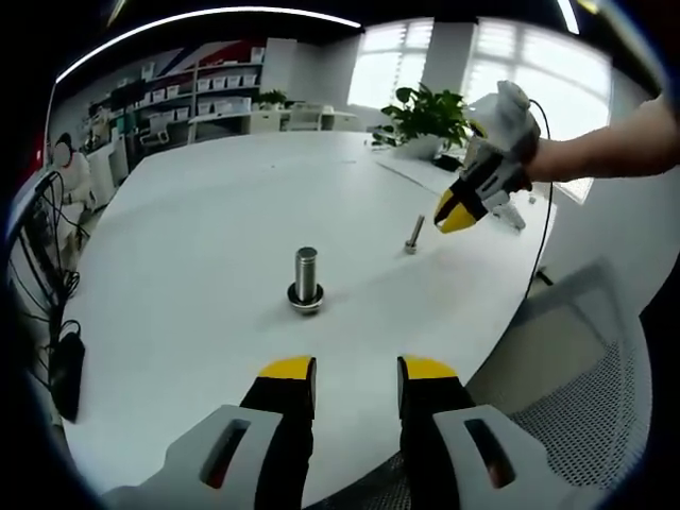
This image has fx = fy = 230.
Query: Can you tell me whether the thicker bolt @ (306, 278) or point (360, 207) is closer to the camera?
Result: the thicker bolt @ (306, 278)
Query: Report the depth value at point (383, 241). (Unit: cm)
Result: 33.7cm
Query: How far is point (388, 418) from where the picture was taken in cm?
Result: 14.8cm
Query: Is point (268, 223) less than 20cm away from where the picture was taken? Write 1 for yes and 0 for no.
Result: 0
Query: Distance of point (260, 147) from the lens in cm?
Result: 69.1cm
